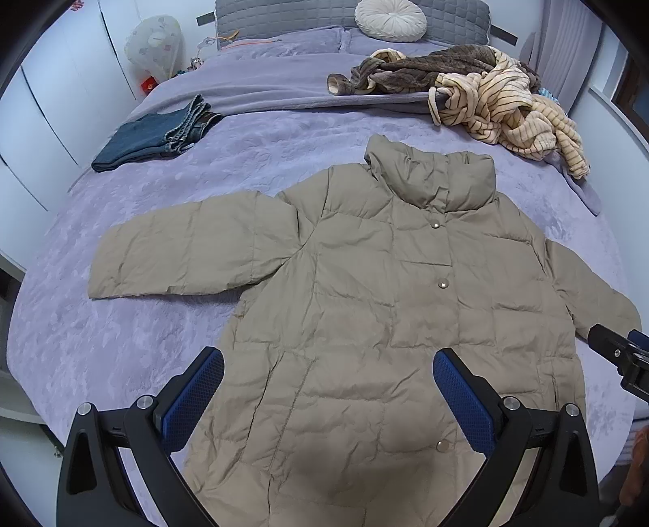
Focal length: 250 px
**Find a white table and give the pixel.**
The camera can't see the white table from here.

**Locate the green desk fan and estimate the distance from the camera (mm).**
I can't see the green desk fan here.

**Does this frame include the tan quilted puffer jacket?**
yes

**Point to the purple bed, then give the depth in mm.**
<121, 345>, 281 millimetres

